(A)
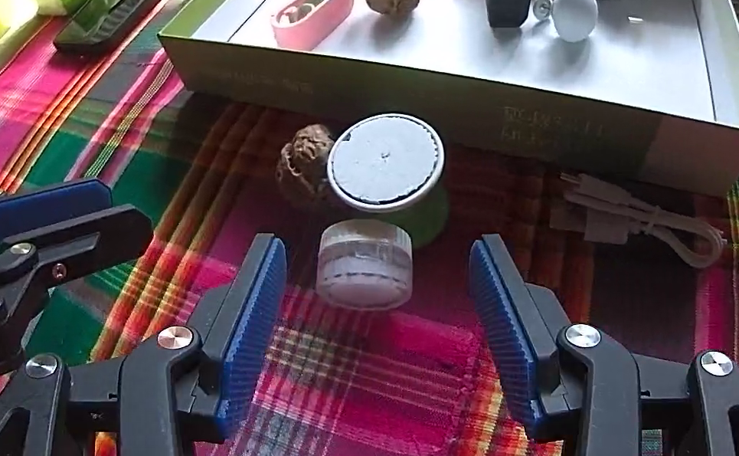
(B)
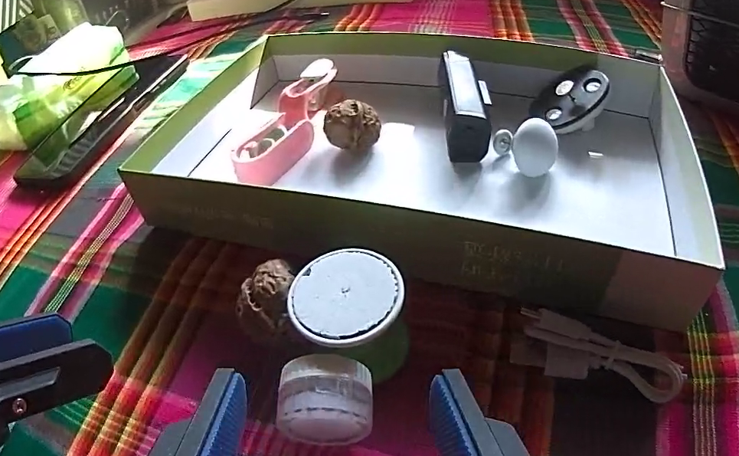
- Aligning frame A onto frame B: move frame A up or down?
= down
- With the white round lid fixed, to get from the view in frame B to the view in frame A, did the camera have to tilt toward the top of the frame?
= no
